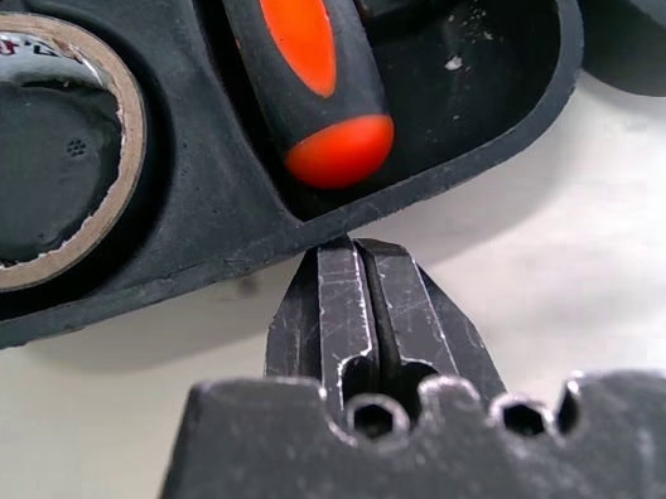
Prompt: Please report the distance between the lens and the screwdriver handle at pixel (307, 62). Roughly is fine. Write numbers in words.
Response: four inches

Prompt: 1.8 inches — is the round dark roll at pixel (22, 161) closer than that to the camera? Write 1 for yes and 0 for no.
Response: 0

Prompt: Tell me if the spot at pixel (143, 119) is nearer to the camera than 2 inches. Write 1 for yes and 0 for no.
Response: 0

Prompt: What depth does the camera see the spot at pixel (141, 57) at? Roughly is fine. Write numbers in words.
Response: four inches

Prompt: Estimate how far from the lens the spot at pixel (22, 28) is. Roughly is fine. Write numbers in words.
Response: four inches

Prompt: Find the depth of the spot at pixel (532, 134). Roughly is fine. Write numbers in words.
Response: four inches

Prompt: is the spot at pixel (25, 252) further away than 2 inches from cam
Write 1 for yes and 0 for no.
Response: 1

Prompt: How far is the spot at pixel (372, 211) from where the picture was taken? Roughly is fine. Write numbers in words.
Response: four inches

